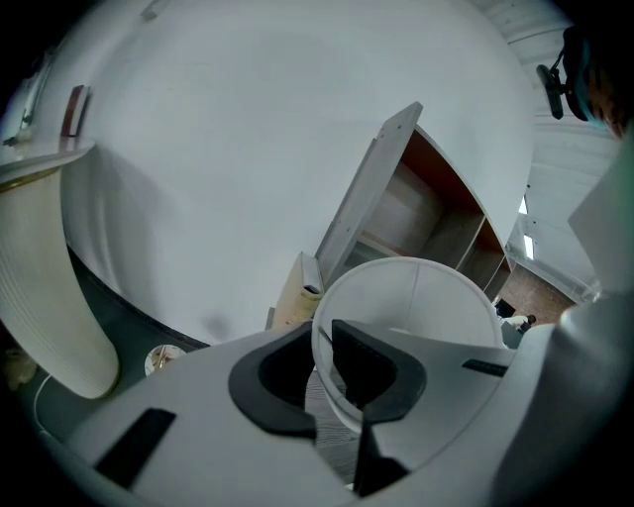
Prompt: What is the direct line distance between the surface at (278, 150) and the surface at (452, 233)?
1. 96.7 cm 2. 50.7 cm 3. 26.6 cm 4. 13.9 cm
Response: 2. 50.7 cm

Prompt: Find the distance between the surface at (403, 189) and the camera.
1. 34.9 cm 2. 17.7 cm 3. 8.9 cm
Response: 1. 34.9 cm

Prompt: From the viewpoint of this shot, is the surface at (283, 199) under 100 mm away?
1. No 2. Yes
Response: 1. No

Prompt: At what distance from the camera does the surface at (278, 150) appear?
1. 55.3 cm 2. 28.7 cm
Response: 2. 28.7 cm

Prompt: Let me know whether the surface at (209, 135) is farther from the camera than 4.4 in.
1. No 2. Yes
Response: 2. Yes

